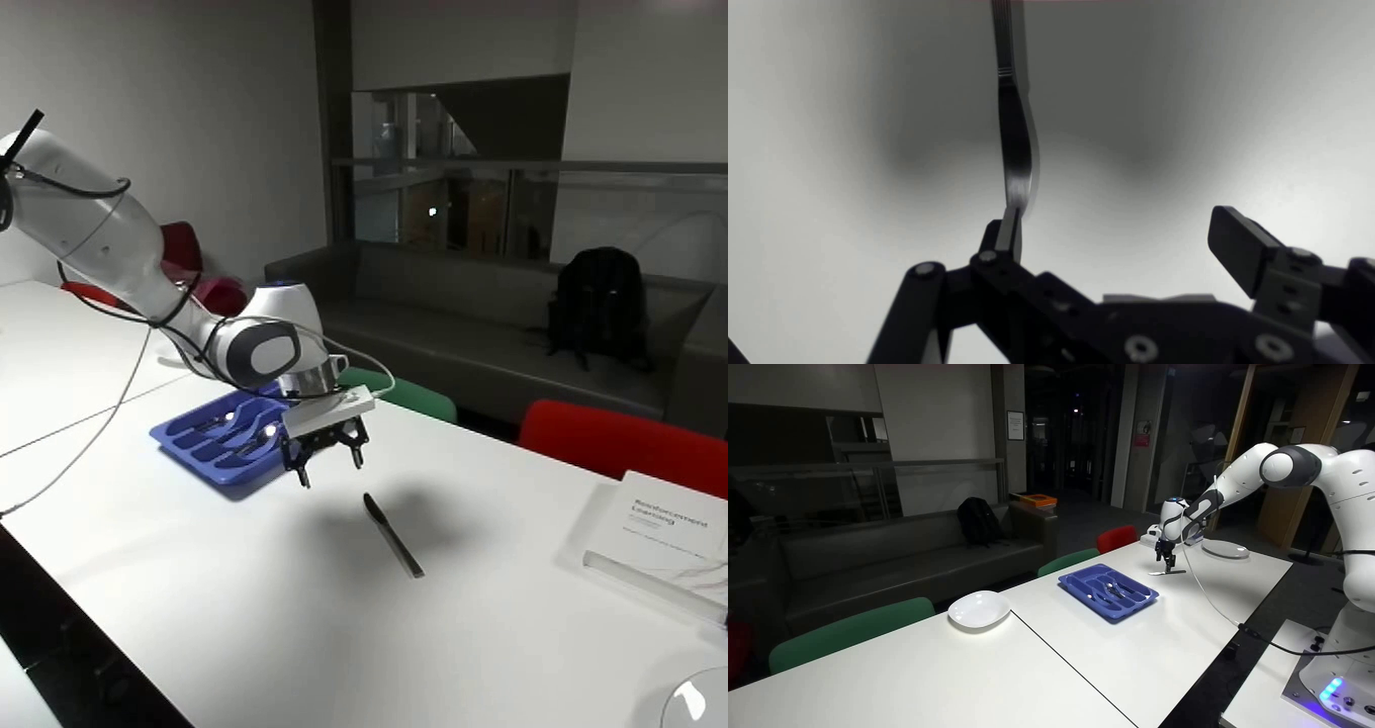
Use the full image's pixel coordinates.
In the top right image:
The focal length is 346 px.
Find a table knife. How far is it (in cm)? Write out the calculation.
Location: (1014, 137)
Endpoints: (999, 108), (1028, 105)
Size in pixels = sqrt((1028 - 999)^2 + (108 - 105)^2) = 29 px
Physical size ≈ 1.9 cm
Distance from the camera = focal length * physical size / size in pixels = 346 * 1.9 / 29 = 22.7 cm
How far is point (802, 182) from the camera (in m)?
0.268
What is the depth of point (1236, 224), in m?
0.138
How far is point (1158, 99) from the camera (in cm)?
21.4
